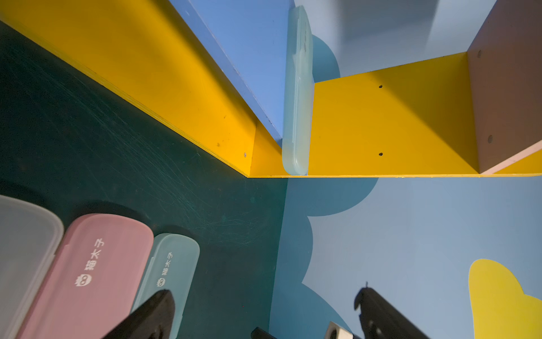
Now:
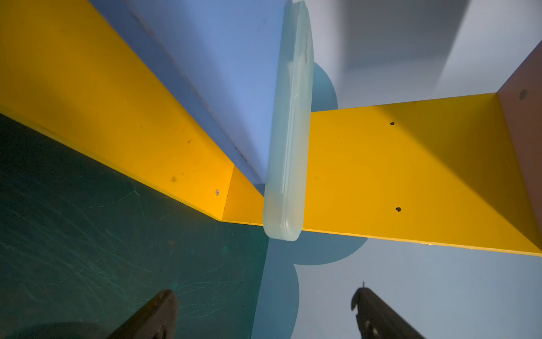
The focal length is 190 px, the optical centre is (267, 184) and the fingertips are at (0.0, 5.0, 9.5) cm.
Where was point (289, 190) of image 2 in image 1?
[297, 140]
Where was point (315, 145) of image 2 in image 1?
[318, 111]
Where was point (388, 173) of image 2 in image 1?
[374, 128]
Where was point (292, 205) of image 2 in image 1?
[300, 150]
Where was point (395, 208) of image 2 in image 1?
[378, 153]
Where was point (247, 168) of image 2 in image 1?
[271, 127]
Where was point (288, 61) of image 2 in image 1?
[292, 54]
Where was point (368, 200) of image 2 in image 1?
[358, 150]
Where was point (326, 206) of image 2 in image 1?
[326, 158]
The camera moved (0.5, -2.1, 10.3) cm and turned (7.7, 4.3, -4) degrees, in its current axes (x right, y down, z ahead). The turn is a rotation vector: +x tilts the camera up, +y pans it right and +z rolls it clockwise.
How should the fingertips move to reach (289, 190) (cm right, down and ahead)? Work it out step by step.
Match in image 1: (297, 140)
Lens distortion: small, but non-square pixels can throw off triangulation
Depth by eye ~ 15.0 cm
Right of the camera = (x - centre x) * depth / focal length = (289 - 267) * 15.0 / 190 = 1.7 cm
Down from the camera = (y - centre y) * depth / focal length = (190 - 184) * 15.0 / 190 = 0.5 cm
From the fingertips = (right, down, depth) - fingertips = (1.7, 0.5, 15.0) - (0.0, 5.0, 9.5) = (1.7, -4.5, 5.5) cm
Is that point where the fingertips would close? no
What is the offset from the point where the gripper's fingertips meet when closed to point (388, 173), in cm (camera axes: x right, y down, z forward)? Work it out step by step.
Match in image 1: (374, 128)
Lens distortion: small
Corrected for the turn = (374, 128) rotated by (-7.7, -4.3, 4) degrees = (356, 163)
Shift in x = 356 - 388 = -32 px
Pixels from centre = 356 - 267 = 89 px
Depth = (focal length * move right - pixels from centre * move ahead) / shift = (190 * 0.5 - 89 * 10.3) / (-32) = (95 - 916.7) / (-32) = -821.7 / (-32) = 25.7 cm
Right of the camera ~ 16.4 cm
Down from the camera ~ -1.3 cm
From the fingertips = (right, down, depth) - fingertips = (16.4, -1.3, 25.7) - (0.0, 5.0, 9.5) = (16.4, -6.3, 16.2) cm
Is that point where the fingertips would close? no
